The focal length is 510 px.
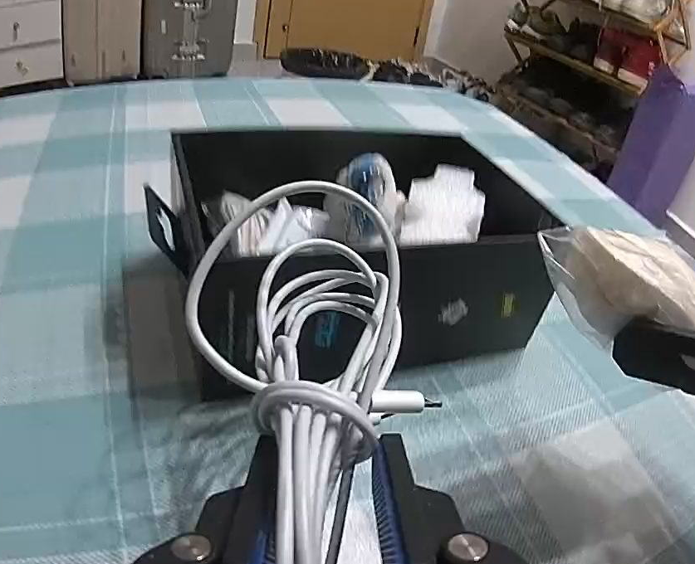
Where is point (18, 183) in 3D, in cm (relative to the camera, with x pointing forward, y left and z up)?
(32.2, 24.6, 7.9)

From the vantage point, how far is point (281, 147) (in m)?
0.272

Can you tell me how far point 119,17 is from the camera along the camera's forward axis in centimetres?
153.3

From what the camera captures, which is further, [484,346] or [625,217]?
[625,217]

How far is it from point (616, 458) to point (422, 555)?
189 millimetres

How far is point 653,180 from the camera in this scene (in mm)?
1310

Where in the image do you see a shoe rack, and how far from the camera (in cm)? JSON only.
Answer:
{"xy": [600, 7], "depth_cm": 129.5}

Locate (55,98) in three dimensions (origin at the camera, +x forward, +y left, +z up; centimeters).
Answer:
(47.4, 32.1, 21.0)

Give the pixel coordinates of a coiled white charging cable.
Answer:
(307, 486)

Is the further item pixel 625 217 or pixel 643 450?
pixel 625 217

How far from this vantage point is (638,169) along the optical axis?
1.317 m

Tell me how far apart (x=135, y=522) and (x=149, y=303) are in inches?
4.79

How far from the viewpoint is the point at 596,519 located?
0.187 metres

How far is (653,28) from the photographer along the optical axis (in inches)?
46.00

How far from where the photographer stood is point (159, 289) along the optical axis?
257 millimetres

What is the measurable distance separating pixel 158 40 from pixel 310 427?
6.306ft

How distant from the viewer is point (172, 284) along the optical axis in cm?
26.3

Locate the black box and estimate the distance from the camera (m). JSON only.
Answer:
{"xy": [428, 303], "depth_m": 0.216}

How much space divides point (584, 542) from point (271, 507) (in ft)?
0.520

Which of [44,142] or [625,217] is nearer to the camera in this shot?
[44,142]
